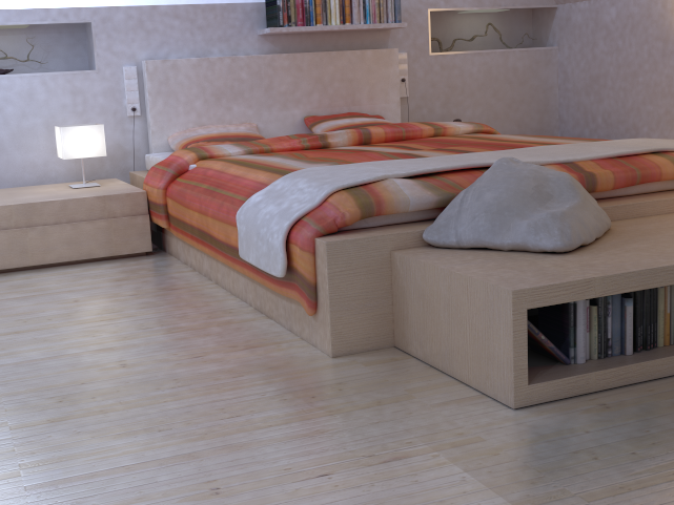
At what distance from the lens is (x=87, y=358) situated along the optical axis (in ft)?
9.65

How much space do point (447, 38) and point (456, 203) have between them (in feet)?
12.8

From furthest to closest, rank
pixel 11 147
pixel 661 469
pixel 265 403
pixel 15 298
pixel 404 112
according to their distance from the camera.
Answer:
pixel 404 112 > pixel 11 147 > pixel 15 298 > pixel 265 403 > pixel 661 469

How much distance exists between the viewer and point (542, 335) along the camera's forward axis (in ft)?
7.98

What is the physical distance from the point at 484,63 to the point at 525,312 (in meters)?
4.35

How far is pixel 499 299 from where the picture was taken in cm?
233

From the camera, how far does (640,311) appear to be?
256cm

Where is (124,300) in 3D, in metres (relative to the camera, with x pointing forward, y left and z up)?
(3.71, 0.85, -0.19)

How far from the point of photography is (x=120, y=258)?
4632 millimetres

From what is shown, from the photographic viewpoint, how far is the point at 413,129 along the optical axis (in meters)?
4.99

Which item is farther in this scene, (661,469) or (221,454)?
(221,454)

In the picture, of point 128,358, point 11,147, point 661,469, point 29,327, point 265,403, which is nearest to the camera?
point 661,469

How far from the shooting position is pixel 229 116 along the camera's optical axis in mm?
5602

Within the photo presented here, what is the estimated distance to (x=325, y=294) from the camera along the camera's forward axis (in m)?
2.82

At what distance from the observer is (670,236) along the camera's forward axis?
286 centimetres

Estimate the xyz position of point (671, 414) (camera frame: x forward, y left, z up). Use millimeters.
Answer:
(2265, -798, -387)

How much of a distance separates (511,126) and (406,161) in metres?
3.22

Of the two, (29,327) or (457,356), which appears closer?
(457,356)

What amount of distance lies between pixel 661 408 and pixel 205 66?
3857 millimetres

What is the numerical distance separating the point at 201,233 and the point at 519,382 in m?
1.95

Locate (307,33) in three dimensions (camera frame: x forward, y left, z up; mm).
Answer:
(5829, 185, 1377)

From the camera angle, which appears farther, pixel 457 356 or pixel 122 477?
pixel 457 356

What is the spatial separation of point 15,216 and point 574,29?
398cm
